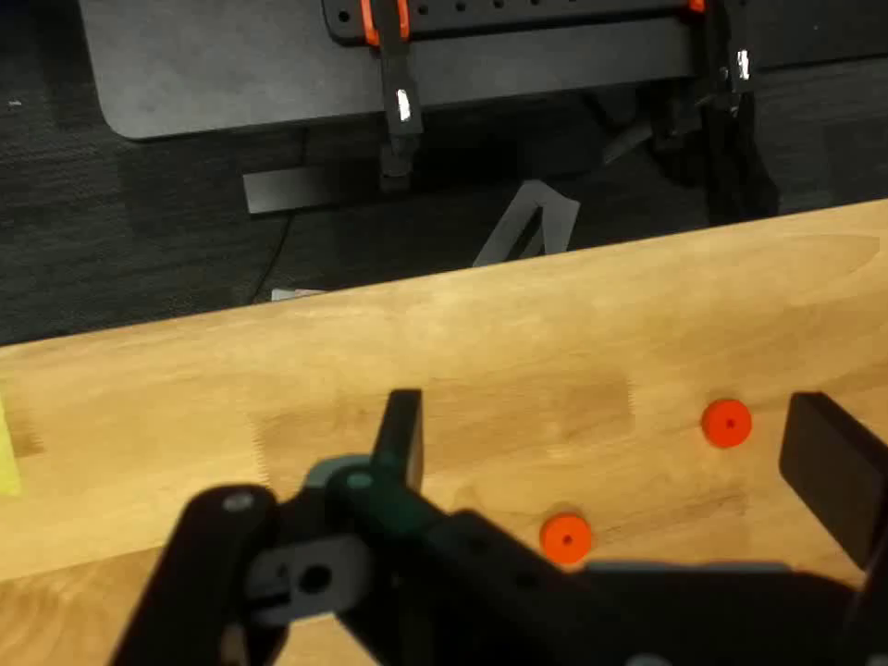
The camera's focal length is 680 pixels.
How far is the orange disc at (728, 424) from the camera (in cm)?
51.7
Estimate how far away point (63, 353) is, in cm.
44.9
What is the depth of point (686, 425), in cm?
51.3
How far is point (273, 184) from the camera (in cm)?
119.7
